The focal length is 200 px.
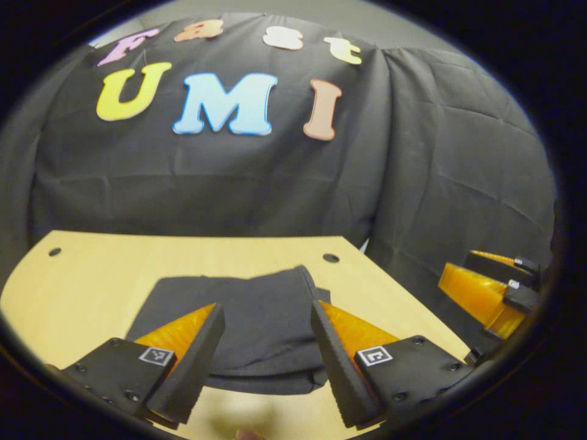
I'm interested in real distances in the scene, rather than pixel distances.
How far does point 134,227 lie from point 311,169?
2.356 ft

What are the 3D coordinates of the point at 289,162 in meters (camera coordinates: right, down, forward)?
(-0.009, -0.232, 0.665)

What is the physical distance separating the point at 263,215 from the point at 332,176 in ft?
1.048

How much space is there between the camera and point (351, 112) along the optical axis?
651 millimetres

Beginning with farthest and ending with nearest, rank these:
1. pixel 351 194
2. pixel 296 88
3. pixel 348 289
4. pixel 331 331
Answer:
pixel 351 194 > pixel 296 88 > pixel 348 289 > pixel 331 331

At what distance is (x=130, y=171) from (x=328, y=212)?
2.576 ft

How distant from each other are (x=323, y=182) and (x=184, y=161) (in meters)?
0.514

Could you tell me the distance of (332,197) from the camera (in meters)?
0.777

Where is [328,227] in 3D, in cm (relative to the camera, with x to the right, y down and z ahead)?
(14.9, 3.6, 83.1)

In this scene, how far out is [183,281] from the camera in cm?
31.7

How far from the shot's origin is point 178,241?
1.558ft

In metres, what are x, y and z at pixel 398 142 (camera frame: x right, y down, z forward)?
(0.492, -0.398, 0.737)

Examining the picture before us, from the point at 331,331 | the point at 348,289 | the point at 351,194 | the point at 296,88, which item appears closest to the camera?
the point at 331,331

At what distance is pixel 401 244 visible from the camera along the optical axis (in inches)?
28.98

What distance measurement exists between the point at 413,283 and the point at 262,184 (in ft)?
2.351

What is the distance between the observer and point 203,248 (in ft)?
1.529

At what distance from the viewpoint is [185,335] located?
0.074m

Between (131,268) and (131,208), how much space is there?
14.35 inches

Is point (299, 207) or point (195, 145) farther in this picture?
point (299, 207)

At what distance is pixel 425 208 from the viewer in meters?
0.704

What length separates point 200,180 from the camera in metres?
0.592

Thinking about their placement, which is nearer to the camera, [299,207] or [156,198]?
[156,198]

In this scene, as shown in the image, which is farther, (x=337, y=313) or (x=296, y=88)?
(x=296, y=88)
